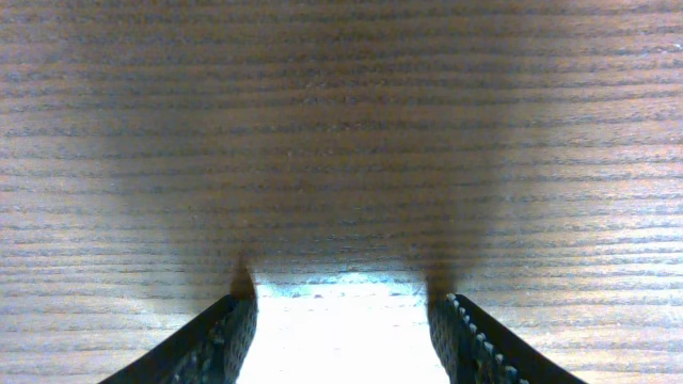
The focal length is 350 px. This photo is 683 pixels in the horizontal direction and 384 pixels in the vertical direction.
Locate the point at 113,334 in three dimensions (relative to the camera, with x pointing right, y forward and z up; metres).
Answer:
(-0.066, 0.098, -0.040)

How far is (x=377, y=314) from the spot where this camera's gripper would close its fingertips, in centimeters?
1.1

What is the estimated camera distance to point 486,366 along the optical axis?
6.9 cm

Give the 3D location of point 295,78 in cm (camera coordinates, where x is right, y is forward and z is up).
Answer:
(-1.1, 7.7, 2.5)

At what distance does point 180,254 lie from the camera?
9.0cm

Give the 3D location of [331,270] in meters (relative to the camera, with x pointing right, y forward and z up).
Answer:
(-0.003, 0.094, -0.021)

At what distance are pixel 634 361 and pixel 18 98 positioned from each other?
0.603ft

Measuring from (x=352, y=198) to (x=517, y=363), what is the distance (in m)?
0.048

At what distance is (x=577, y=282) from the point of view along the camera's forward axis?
9.8cm

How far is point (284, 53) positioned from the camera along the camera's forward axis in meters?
0.075

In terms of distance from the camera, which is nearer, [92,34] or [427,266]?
[92,34]

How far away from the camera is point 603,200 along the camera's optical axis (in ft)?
0.296

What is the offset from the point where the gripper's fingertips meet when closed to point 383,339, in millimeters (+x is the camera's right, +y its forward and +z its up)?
(13, 7, -10)

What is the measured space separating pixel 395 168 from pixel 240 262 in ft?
0.156

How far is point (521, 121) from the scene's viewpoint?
0.082 metres

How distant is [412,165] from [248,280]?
0.053m

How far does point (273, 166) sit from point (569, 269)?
0.282 ft

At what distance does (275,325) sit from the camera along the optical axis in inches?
3.90

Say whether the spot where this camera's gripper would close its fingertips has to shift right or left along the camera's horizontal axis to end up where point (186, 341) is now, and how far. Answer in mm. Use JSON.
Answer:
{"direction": "left", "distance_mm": 30}

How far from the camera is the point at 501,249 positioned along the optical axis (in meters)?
0.094

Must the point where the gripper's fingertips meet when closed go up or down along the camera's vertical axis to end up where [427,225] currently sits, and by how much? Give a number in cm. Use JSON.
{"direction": "up", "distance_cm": 2.5}

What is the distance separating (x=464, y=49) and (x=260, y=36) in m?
0.045

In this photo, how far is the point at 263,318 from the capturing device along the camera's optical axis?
0.321 ft
